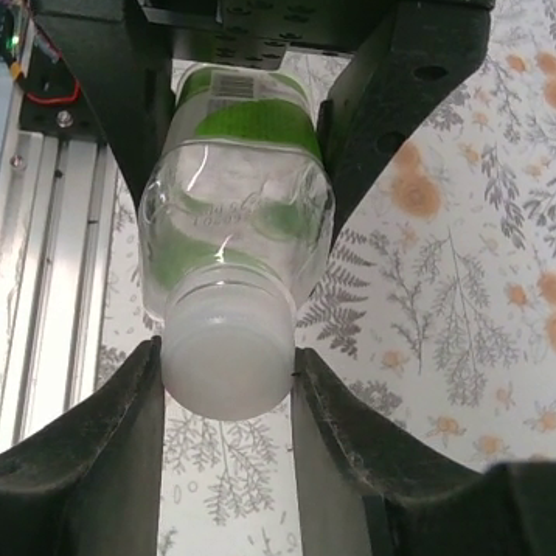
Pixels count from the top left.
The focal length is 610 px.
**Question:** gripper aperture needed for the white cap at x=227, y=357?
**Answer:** 3.0cm

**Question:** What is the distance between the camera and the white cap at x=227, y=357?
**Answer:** 13.7cm

